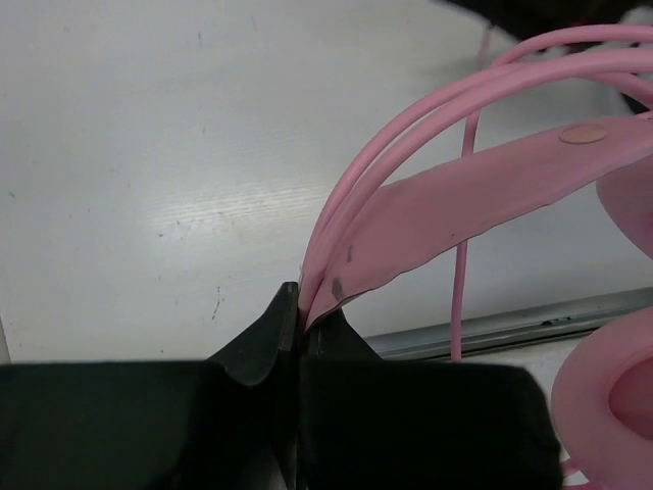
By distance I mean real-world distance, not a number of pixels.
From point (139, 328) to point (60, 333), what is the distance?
0.318 feet

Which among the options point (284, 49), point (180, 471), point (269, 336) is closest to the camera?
point (180, 471)

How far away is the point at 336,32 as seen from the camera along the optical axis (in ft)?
1.473

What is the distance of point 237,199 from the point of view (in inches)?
18.25

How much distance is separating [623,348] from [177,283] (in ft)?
1.406

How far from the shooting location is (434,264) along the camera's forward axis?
1.524 ft

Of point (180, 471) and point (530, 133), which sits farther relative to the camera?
point (530, 133)

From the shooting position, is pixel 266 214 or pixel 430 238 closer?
pixel 430 238

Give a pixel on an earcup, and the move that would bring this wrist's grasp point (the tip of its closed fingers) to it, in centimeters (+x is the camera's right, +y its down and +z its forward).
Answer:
[612, 399], offset (12.3, 4.5, 1.2)

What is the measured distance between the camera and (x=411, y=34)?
0.448m

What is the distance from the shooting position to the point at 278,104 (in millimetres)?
455

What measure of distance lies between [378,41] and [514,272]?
1.005 ft

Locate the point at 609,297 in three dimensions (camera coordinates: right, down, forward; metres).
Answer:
(0.331, 0.057, 0.464)

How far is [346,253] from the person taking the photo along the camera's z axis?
0.111 metres

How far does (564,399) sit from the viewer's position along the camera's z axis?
17.1 cm

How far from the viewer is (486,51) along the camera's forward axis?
447 millimetres

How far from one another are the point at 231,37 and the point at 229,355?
0.461m

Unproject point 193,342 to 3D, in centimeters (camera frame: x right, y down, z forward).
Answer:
(-15.9, 11.2, 47.6)
